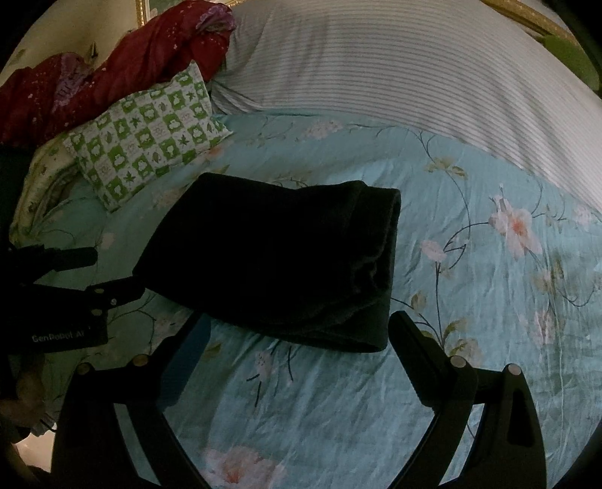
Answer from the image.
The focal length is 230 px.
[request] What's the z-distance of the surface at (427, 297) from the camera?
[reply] 20.0 centimeters.
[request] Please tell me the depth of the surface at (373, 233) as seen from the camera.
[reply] 15.8 centimeters.
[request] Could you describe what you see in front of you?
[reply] A folded black cloth lies in the middle, between dark gripper jaws. Behind it are a small patterned cushion, a bundle of dark red fabric, and a large pale striped piece of bedding. Part of a hand shows at the lower left edge.
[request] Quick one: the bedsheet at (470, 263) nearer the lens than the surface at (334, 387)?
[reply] Nope.
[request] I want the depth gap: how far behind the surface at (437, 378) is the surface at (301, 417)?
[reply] 8.1 centimeters.
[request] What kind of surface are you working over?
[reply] It looks like a bed covered with a light blue floral sheet.
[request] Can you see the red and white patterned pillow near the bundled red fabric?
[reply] That pillow is green and white.
